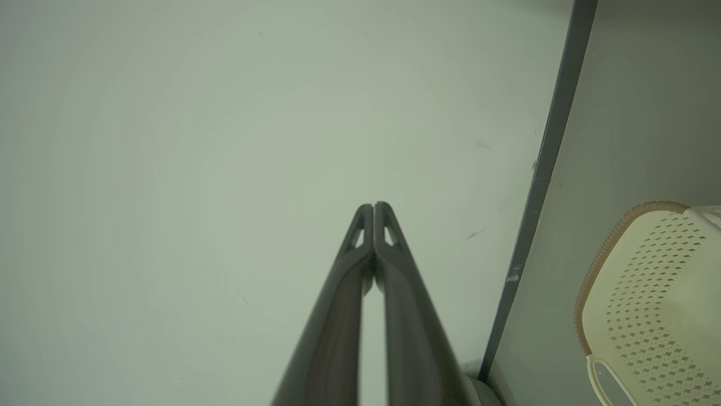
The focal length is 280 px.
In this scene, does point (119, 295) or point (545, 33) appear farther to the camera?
point (119, 295)

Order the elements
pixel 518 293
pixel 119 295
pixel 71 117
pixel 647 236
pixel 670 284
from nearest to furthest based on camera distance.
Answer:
pixel 647 236
pixel 670 284
pixel 71 117
pixel 119 295
pixel 518 293

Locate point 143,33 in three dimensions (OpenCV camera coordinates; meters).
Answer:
(-0.325, -0.248, 0.395)

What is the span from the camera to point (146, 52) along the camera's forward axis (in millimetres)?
409

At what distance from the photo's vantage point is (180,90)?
0.45m

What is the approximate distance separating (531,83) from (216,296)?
869 mm

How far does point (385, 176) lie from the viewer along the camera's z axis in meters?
0.60

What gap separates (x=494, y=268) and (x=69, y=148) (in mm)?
1012

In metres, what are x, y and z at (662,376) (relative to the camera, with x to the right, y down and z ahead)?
(0.425, 0.250, 0.361)

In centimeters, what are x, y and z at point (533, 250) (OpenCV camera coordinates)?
(46.2, 13.4, 73.8)

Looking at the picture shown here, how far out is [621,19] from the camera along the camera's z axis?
41.4 centimetres

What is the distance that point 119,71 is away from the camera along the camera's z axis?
1.357 feet

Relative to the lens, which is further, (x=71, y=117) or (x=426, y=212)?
(x=426, y=212)

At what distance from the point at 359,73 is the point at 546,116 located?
0.39 metres

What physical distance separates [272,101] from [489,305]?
0.89 meters

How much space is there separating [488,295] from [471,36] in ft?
2.45

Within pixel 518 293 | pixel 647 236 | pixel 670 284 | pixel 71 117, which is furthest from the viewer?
pixel 518 293

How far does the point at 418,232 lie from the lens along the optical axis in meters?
0.70

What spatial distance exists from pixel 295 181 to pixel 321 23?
0.29 meters

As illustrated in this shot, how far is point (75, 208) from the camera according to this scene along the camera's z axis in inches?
20.40

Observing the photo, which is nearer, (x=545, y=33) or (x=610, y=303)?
(x=610, y=303)

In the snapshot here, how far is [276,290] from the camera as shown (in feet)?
2.41

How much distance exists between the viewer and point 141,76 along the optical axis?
1.393 feet
